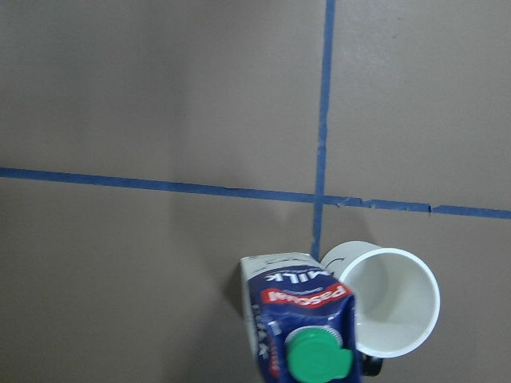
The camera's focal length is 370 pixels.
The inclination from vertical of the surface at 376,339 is 3 deg.
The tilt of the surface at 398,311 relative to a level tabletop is 87 deg.
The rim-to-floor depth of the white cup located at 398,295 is 8.4 cm.
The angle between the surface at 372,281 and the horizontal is 5 deg.
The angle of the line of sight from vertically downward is 4 deg.
